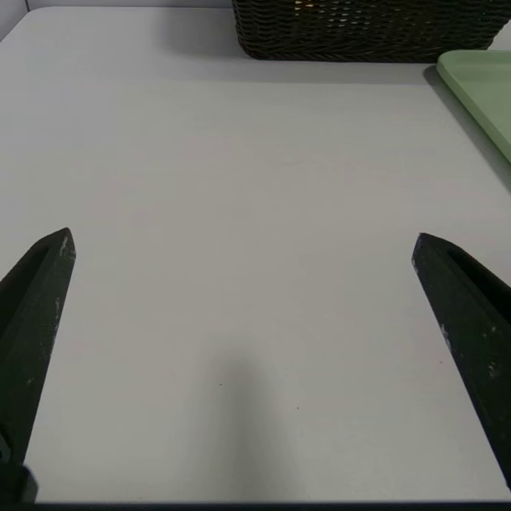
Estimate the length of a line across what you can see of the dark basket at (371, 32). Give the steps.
Physical span ≈ 23.8 cm
Edges: (236, 31), (499, 31)
Apparent span = 499 − 236 = 263 px
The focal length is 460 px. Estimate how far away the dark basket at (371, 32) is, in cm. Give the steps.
Distance = focal length × physical span ÷ apparent span = 460 × 23.8 ÷ 263 = 41.6 cm
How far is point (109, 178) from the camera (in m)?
0.300
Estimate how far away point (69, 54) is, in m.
0.450
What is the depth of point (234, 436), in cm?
17.8
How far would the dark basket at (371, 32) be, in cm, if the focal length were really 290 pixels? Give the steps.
Distance = focal length × physical span ÷ apparent span = 290 × 23.8 ÷ 263 = 26.2 cm
